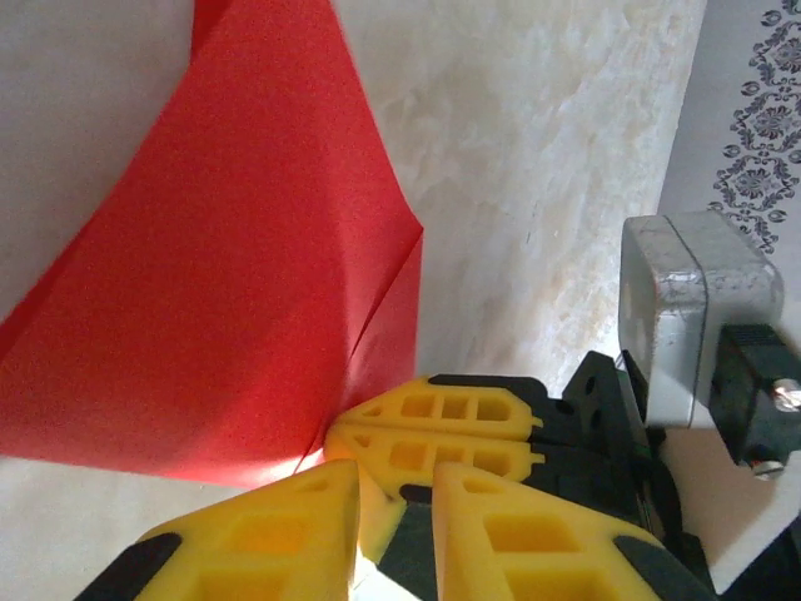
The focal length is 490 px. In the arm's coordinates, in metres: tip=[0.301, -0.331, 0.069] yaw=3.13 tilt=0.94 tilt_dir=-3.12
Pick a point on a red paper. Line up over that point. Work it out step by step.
Red paper: pixel (232, 301)
Where the gripper would land: (229, 392)
Gap right in the image ≈ 0.004 m
Gap up in the image ≈ 0.024 m
Image right, in the arm's axes = (cos(yaw), sin(yaw)) = (cos(3.13), sin(3.13)) = (-1.000, 0.012)
Image up, in the arm's axes = (-sin(yaw), cos(yaw)) = (-0.012, -1.000)
Move = gap right × image right + gap up × image up = 0.004 × (-1.000, 0.012) + 0.024 × (-0.012, -1.000) = (-0.004, -0.024) m
Target = tip + move = (0.301, -0.331) + (-0.004, -0.024) = (0.297, -0.355) m
Distance to move = √((-0.004)² + (-0.024)²) = 0.024 m
Already lined up (within 0.02 m)? 0.024 ≥ 0.02, so no
